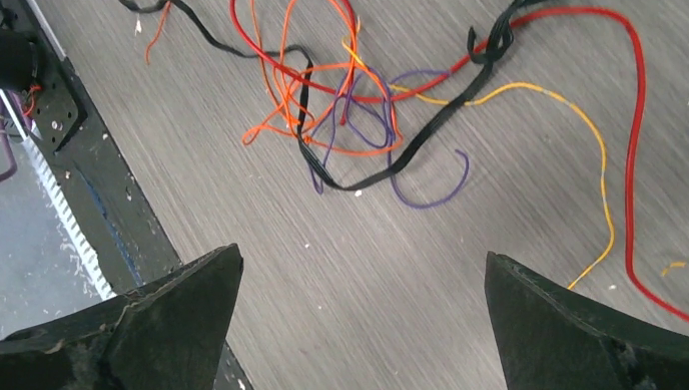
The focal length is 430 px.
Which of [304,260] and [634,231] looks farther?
[304,260]

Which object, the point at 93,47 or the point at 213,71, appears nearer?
the point at 213,71

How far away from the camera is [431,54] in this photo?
0.287m

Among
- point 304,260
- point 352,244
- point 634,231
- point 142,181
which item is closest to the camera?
point 634,231

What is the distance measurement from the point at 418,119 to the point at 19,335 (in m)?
0.253

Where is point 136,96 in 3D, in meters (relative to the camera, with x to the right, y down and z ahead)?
(-0.200, -0.094, 0.431)

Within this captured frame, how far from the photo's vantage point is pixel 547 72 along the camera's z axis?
25.3 centimetres

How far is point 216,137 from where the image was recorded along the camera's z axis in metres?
0.384

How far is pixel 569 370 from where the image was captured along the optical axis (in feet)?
0.278

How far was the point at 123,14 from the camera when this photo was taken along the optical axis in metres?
0.433

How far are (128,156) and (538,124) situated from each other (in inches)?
14.95

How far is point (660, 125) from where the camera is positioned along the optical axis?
22.7cm

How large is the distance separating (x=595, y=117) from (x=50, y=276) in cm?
58.0

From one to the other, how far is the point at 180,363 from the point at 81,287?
1.525ft

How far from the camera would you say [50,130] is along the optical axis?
489 millimetres

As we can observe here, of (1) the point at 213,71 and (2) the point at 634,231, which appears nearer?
(2) the point at 634,231

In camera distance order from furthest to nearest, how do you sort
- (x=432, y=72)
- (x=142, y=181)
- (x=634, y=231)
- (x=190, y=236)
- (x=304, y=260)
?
(x=142, y=181)
(x=190, y=236)
(x=304, y=260)
(x=432, y=72)
(x=634, y=231)

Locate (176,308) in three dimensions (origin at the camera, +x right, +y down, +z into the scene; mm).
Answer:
(-40, 27, 104)

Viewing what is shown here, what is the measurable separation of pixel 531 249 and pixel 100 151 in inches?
16.76

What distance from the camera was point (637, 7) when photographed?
0.229 metres

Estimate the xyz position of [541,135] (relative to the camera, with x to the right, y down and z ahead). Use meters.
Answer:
(0.119, -0.036, 0.256)

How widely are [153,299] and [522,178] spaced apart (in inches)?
8.96

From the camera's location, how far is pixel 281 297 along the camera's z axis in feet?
1.180
